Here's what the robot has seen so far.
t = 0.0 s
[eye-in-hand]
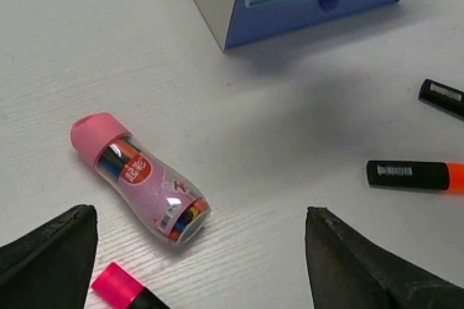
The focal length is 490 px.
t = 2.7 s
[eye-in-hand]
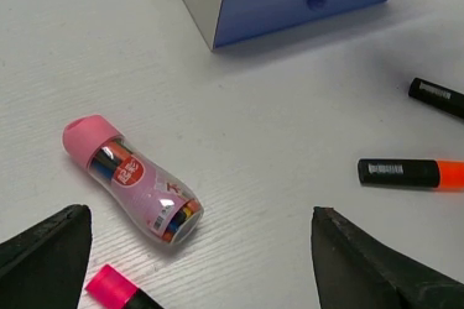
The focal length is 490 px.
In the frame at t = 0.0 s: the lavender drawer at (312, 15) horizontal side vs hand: Right
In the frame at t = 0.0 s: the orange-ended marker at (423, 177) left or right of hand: Right
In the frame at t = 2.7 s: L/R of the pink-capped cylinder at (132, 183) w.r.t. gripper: Left
